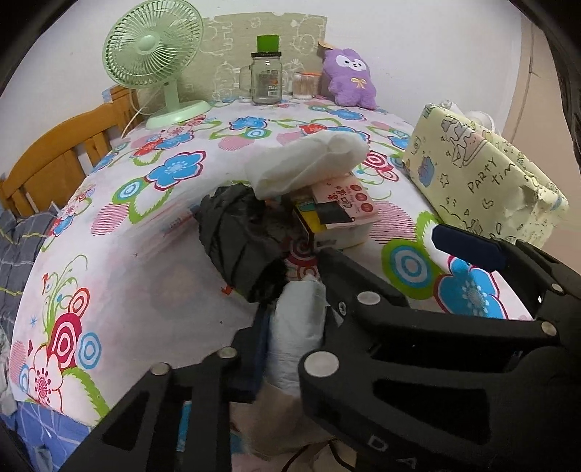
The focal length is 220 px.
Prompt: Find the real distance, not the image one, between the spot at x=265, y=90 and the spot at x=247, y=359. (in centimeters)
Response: about 54.1 centimeters

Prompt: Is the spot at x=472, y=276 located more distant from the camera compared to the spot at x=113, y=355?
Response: yep

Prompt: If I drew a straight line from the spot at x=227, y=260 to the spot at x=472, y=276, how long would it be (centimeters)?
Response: about 19.8 centimeters

